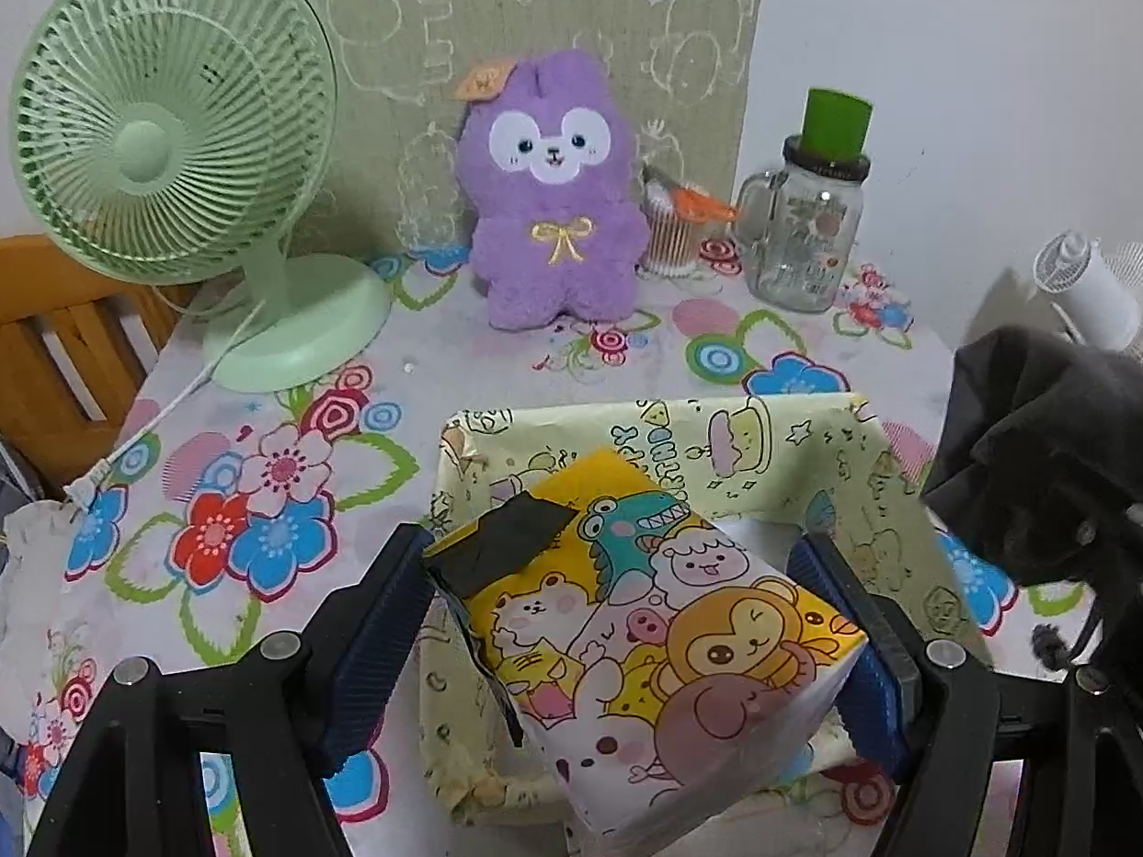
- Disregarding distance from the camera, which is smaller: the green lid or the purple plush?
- the green lid
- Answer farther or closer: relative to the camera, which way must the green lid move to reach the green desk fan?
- closer
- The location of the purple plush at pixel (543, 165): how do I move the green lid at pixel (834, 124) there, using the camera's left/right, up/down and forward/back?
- 21.6 centimeters to the left, 3.7 centimeters down, 1.7 centimeters forward
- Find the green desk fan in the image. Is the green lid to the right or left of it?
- right
